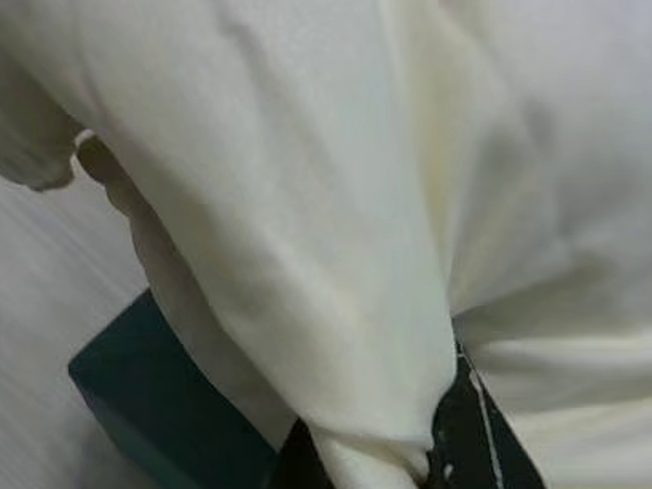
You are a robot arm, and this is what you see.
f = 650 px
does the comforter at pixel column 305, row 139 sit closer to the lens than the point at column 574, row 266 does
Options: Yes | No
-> Yes
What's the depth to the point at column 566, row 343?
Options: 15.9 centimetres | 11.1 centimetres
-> 11.1 centimetres
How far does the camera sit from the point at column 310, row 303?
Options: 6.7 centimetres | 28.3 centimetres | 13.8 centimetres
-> 6.7 centimetres
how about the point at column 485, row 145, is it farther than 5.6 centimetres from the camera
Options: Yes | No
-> Yes
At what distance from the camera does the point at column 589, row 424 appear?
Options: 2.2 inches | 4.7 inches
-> 4.7 inches
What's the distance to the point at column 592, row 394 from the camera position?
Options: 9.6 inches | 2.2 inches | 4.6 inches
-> 4.6 inches
